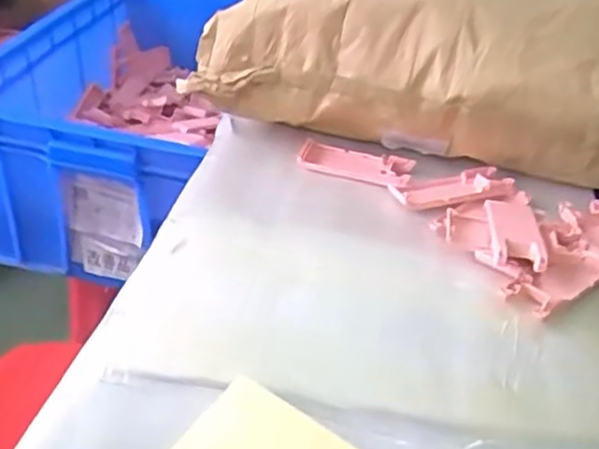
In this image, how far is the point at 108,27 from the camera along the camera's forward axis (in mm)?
1197

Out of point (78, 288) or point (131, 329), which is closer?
point (131, 329)

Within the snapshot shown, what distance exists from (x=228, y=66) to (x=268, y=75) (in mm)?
39

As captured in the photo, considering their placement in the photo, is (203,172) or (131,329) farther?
(203,172)

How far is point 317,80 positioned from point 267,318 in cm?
23.5

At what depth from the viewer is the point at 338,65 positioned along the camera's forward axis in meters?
0.62

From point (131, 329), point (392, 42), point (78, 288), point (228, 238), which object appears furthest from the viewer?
point (78, 288)

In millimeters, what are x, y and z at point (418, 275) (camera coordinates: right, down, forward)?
(90, 39, 539)

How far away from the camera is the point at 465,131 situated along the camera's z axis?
628mm

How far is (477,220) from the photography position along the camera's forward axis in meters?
0.57

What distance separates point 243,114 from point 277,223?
0.479ft

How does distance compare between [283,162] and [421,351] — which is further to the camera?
[283,162]

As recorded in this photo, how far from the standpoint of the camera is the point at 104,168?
0.81m

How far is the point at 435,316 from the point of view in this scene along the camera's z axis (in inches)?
19.66

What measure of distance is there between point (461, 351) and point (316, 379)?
0.329ft

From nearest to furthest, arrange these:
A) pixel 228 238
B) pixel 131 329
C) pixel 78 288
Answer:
pixel 131 329
pixel 228 238
pixel 78 288

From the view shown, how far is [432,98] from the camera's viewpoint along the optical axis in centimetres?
60.2

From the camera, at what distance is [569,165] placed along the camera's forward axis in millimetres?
624

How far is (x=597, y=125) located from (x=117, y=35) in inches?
34.65

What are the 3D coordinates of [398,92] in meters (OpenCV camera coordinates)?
(0.084, -0.112, 0.608)

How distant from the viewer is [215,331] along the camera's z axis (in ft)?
1.58

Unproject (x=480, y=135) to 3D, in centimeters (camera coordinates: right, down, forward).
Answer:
(15.8, -7.8, 62.6)

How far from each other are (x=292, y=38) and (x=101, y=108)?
0.63 metres
